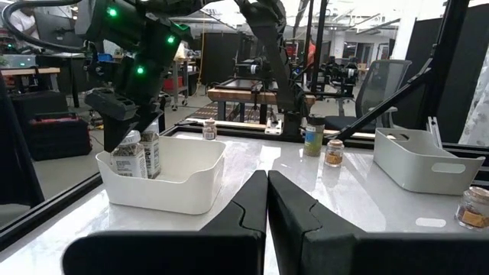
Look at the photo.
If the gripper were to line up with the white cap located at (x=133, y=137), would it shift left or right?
left

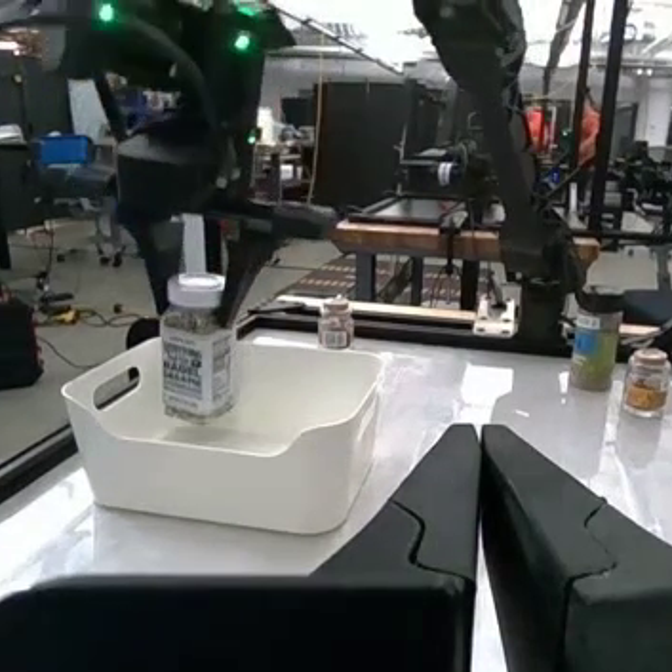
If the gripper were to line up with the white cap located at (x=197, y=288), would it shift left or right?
left

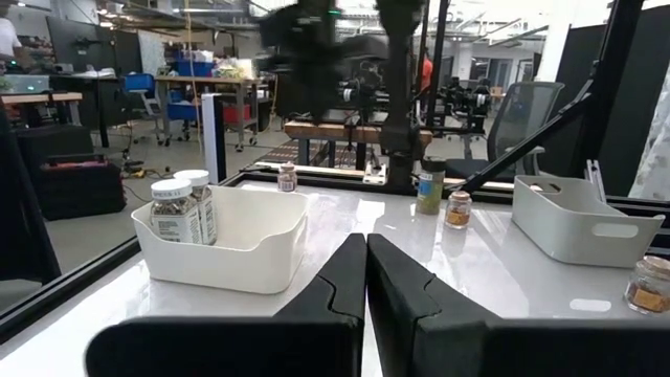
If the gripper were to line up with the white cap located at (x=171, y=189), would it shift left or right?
left

